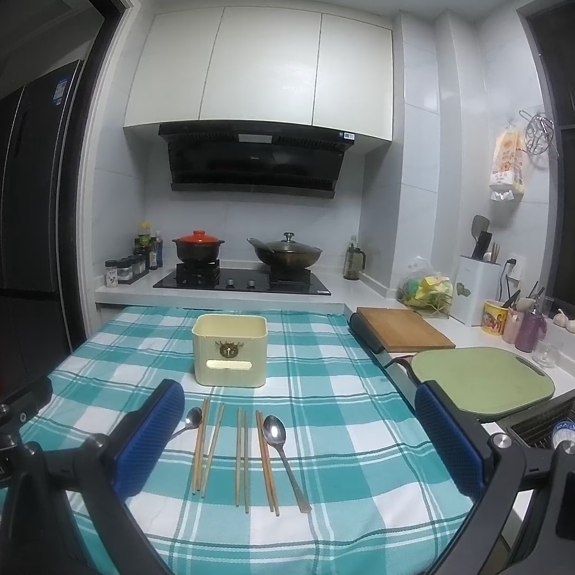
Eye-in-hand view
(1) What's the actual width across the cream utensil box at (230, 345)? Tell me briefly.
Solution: About 6.1 inches across.
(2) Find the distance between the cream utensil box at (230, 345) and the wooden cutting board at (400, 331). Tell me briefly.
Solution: Roughly 19.1 inches in a straight line.
